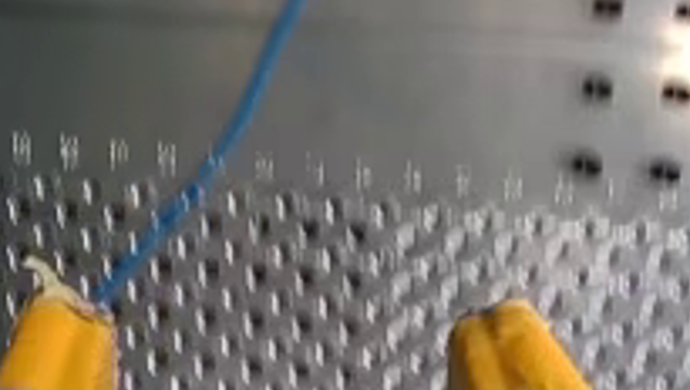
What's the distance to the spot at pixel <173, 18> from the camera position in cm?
39.3 cm
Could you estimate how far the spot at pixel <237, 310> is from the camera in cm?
42.0 cm
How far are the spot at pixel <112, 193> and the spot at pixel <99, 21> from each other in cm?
7.0 cm
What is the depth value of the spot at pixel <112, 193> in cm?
40.8 cm
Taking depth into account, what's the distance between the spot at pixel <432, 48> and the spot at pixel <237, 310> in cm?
13.4 cm
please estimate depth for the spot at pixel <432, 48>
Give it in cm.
39.6 cm
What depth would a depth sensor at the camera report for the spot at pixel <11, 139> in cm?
40.3 cm
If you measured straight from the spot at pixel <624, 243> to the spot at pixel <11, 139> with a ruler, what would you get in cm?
25.0 cm
